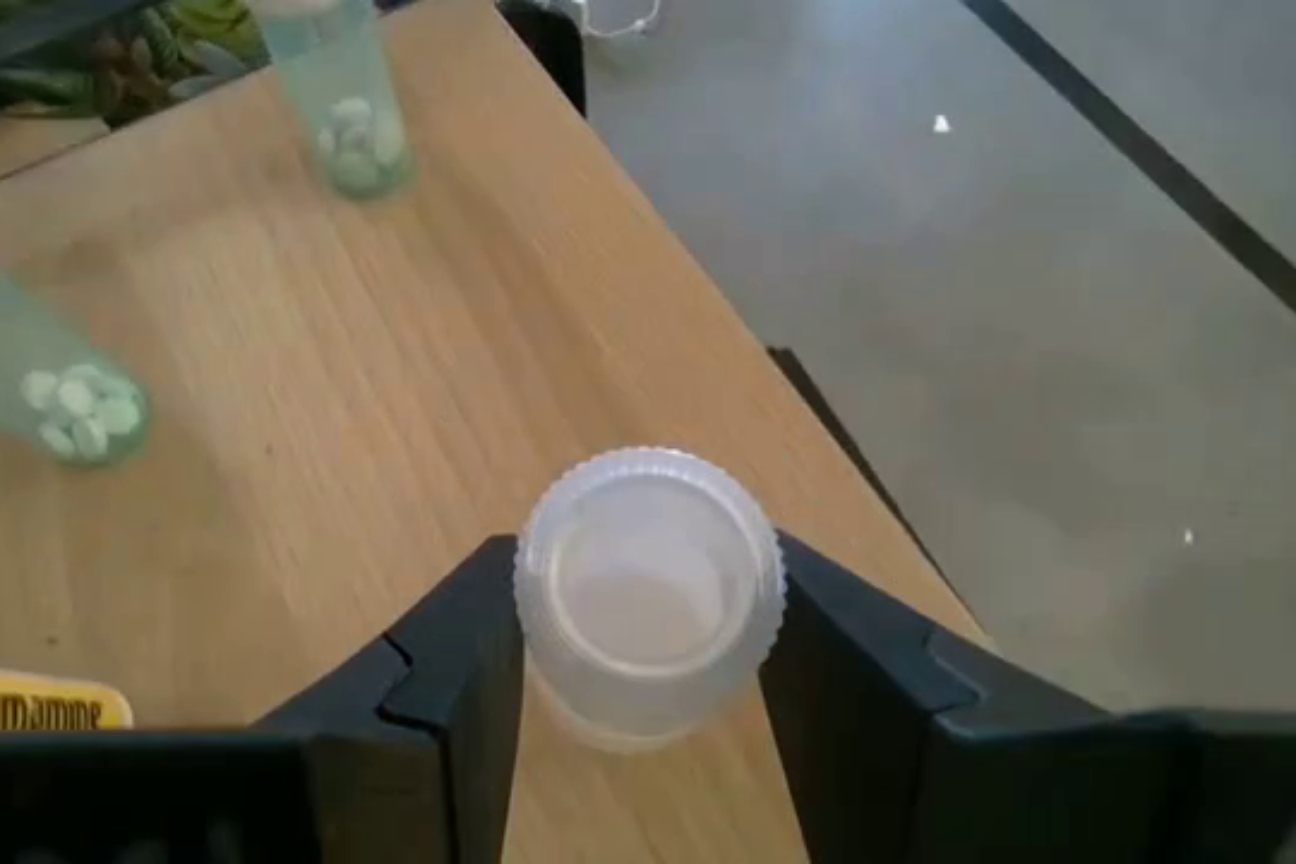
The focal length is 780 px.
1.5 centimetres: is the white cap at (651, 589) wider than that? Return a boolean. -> True
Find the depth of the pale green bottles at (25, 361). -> I'd estimate 13.7 centimetres.
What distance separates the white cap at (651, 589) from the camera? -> Close to 8.4 centimetres.
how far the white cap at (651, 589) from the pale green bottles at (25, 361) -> They're about 12.2 centimetres apart.
